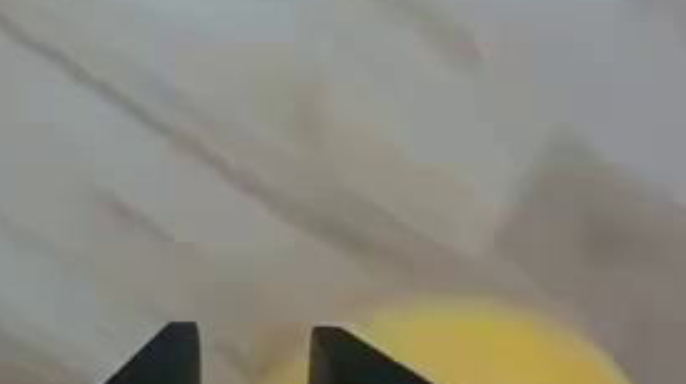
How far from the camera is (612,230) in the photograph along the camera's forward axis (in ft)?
0.884

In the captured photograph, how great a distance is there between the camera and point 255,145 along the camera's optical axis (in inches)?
9.78

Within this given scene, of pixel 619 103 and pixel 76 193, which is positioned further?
pixel 619 103

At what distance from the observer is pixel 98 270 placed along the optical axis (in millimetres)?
240

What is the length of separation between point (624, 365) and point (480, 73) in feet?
0.332

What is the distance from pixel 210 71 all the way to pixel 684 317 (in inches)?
6.52

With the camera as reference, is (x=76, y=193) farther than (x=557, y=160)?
No

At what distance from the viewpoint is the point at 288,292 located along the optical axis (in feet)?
0.823

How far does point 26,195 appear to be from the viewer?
9.26 inches

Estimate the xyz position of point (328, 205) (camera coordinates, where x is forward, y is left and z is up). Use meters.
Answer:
(0.253, 0.006, -0.004)

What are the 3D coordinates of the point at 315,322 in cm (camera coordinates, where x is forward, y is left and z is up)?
(25.3, 0.9, -4.1)

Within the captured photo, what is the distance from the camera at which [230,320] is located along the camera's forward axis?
0.812ft

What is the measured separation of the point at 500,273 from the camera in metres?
0.263

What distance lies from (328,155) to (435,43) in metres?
0.047

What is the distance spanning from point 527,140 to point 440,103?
29 millimetres

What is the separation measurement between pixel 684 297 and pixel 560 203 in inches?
1.94

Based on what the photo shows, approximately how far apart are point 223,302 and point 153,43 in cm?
8.2

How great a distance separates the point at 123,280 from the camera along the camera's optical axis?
0.241 m

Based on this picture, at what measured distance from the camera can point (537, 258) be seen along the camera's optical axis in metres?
0.265

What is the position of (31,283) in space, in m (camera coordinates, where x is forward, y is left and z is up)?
(0.236, 0.095, -0.028)
